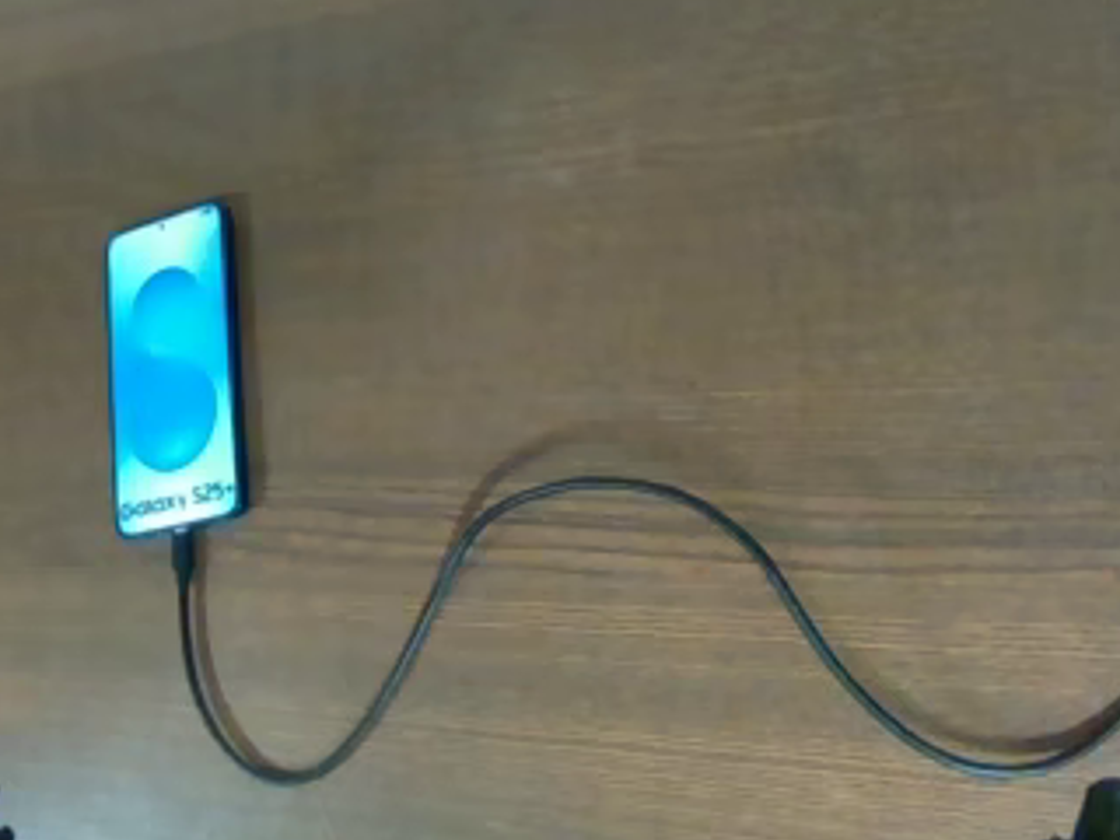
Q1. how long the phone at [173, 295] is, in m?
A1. approx. 0.156 metres

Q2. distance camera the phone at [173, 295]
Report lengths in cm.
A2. approx. 56.2 centimetres

